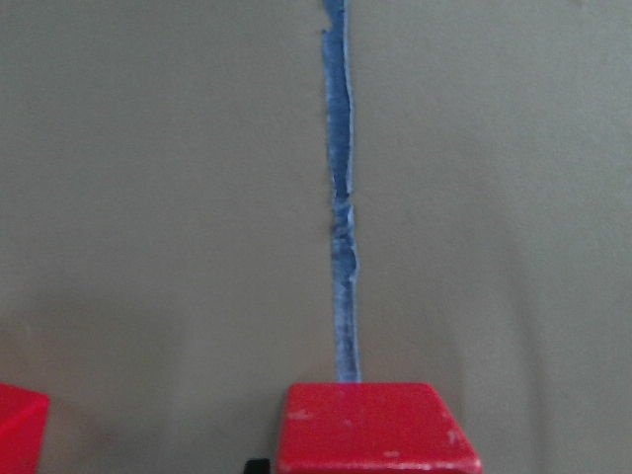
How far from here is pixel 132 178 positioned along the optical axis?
15.5cm

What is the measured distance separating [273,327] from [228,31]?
0.330 ft

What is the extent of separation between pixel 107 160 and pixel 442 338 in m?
0.129

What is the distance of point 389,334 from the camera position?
157 millimetres

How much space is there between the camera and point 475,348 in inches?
6.20

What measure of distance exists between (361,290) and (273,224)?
38 millimetres

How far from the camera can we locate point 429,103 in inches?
6.01

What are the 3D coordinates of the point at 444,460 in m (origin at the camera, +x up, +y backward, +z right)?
(-0.054, -0.108, 0.030)

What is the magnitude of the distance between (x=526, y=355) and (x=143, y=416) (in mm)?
135

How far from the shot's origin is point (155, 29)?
0.497 ft

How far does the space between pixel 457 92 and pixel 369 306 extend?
7.8cm

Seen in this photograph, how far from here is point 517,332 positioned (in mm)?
157

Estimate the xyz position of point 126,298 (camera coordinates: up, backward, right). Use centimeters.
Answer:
(-2.2, -15.7, -6.5)

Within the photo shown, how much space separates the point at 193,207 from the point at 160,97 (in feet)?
0.126

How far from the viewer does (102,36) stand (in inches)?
5.97

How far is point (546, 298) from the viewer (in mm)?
156

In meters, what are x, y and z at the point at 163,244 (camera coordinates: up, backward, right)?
(-0.003, -0.156, -0.052)

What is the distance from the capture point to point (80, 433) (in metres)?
0.160
